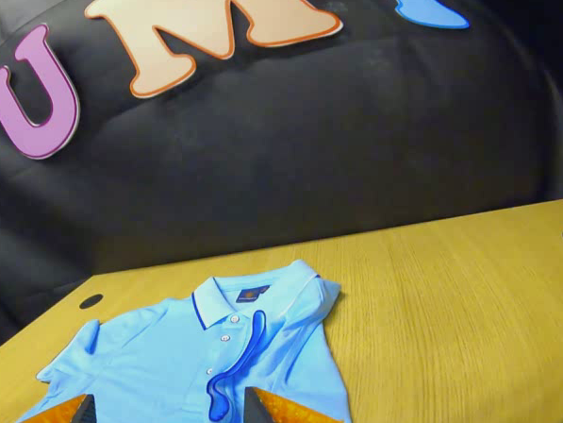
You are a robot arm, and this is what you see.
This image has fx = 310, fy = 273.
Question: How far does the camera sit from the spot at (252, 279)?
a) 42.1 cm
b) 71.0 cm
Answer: a

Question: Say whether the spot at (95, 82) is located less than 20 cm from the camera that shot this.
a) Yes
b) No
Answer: b

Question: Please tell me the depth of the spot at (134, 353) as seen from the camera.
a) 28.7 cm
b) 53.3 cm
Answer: a

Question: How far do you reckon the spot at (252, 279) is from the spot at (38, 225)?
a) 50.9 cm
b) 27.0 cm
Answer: a

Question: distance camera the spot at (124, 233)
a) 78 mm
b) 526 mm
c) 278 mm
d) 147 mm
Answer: b

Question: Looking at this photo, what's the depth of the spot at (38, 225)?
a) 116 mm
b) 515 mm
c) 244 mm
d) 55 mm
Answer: b

